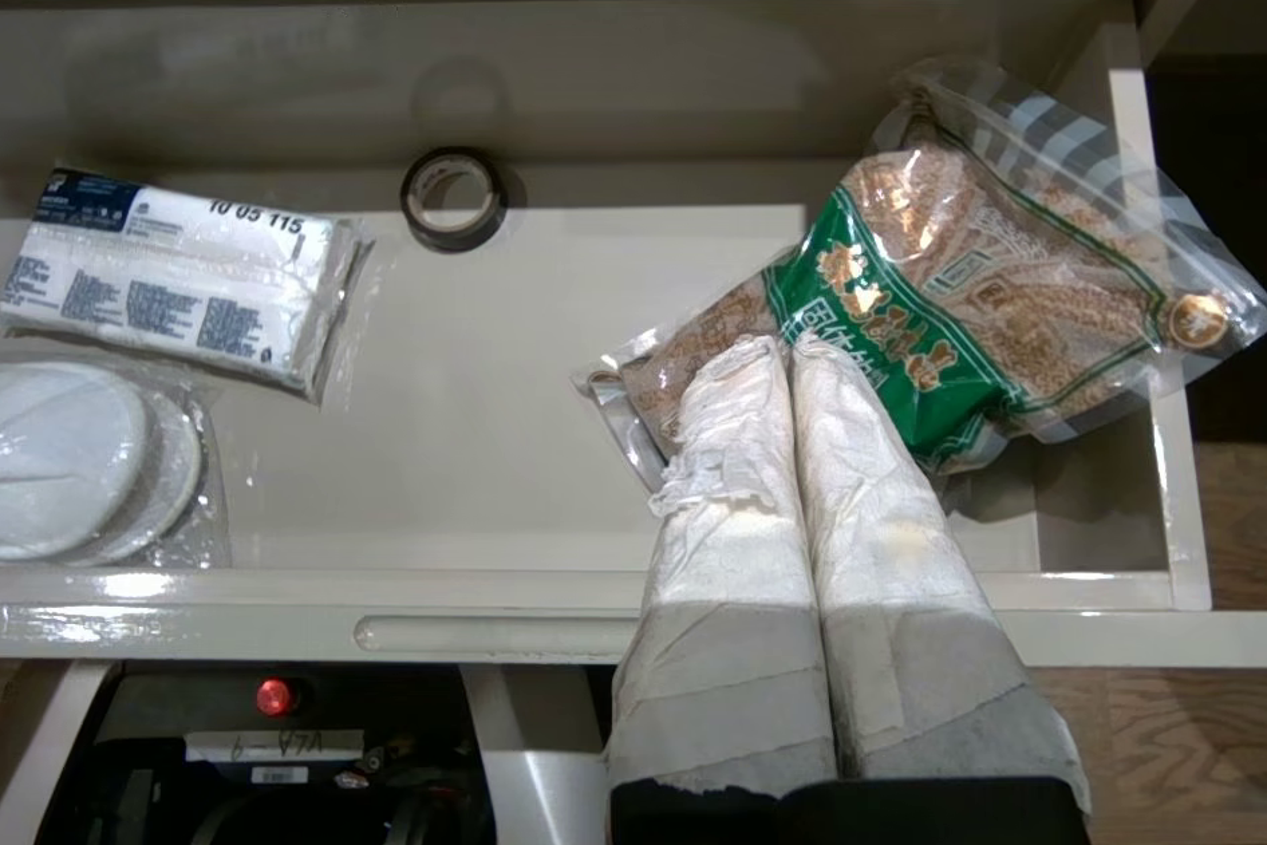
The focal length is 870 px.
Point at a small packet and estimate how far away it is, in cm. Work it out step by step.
Location: (162, 271)
Edge pixels: (25, 237), (340, 312)
Apparent span = √((340 - 25)² + (312 - 237)²) = 324 px
Actual span ≈ 19.2 cm
Depth = focal length × actual span / apparent span = 870 × 19.2 / 324 = 51.6 cm
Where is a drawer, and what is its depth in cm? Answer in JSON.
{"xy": [674, 97], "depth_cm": 46.7}
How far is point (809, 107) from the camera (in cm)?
47.5
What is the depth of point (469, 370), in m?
0.515
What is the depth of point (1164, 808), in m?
0.820
